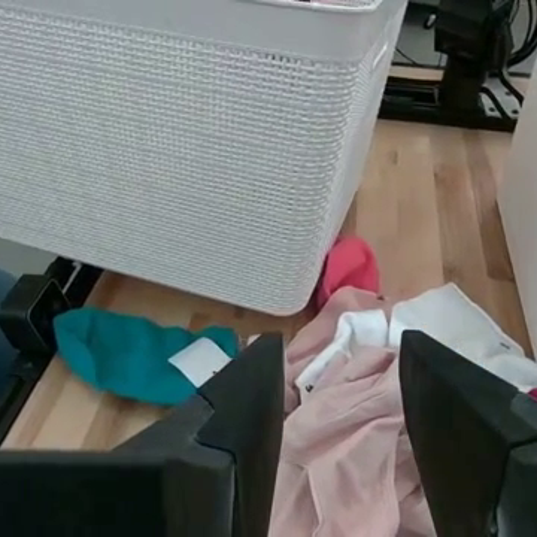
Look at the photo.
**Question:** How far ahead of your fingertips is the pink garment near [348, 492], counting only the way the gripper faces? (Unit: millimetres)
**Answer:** Approximately 112 mm.

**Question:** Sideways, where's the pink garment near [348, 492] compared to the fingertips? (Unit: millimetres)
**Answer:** Roughly 20 mm to the right.

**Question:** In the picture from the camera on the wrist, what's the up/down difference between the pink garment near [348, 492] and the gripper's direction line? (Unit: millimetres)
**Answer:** Around 154 mm down, I think.

